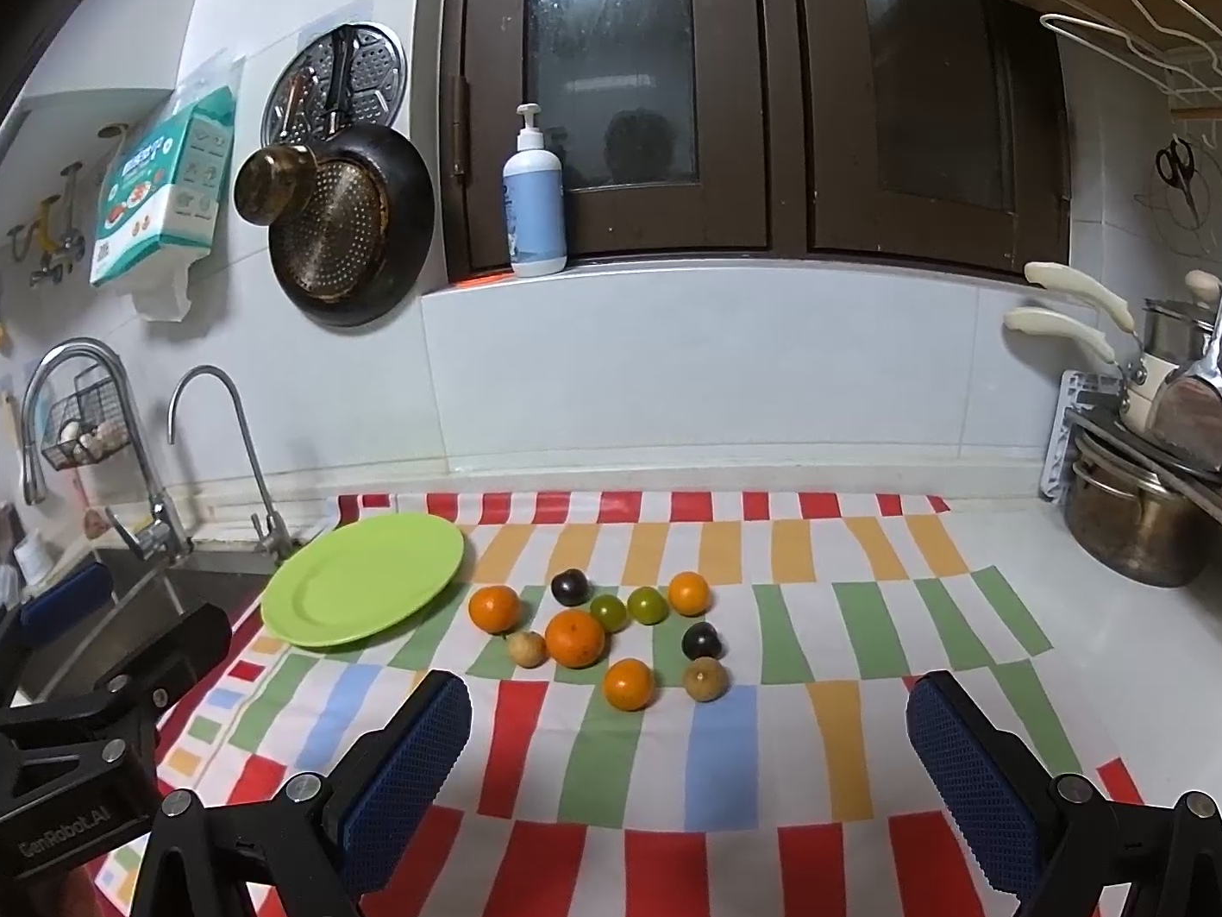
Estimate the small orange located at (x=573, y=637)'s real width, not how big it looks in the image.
About 1.6 in across.

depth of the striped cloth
Somewhere near 8.8 in.

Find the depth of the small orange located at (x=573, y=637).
That's 13.6 in.

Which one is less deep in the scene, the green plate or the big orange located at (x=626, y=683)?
I'd say the big orange.

